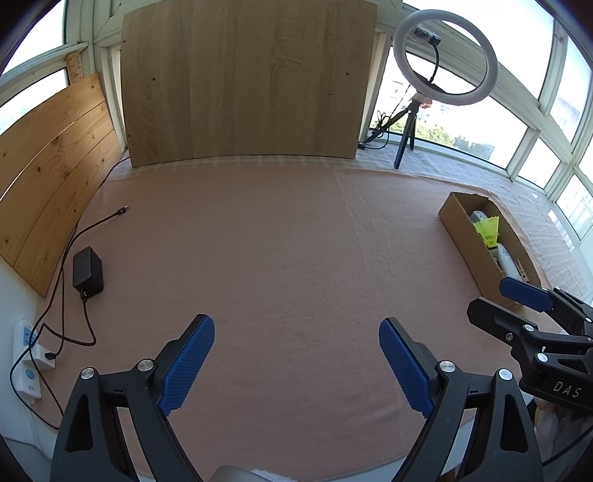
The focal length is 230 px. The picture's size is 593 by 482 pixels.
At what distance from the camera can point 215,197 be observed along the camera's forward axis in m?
0.392

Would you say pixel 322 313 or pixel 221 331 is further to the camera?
pixel 322 313

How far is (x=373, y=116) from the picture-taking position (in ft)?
1.822

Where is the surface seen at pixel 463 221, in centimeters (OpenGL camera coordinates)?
(31.5, 4.1, -35.2)

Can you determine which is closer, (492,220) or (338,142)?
(492,220)

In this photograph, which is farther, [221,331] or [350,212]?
[350,212]

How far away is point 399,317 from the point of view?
279mm

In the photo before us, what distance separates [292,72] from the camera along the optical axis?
384 mm

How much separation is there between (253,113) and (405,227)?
0.383 metres

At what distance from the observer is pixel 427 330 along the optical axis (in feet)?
0.874

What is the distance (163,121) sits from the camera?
39.9 centimetres

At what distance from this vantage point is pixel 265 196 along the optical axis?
1.327 feet

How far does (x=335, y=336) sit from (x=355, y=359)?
3.7 cm

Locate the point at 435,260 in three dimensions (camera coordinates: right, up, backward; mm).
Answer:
(243, -32, -350)

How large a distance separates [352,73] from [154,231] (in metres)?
0.501

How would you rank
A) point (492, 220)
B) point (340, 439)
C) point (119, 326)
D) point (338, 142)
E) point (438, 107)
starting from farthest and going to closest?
point (438, 107), point (338, 142), point (492, 220), point (119, 326), point (340, 439)

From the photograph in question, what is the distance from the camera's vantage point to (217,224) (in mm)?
351

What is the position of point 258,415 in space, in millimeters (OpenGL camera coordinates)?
(-40, -182, -189)

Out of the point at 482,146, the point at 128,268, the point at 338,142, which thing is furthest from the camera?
the point at 482,146

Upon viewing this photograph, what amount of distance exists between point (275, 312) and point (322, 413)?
0.133 m

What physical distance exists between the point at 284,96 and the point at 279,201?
0.236 metres

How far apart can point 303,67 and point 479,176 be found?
737 millimetres

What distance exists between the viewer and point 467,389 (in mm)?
49
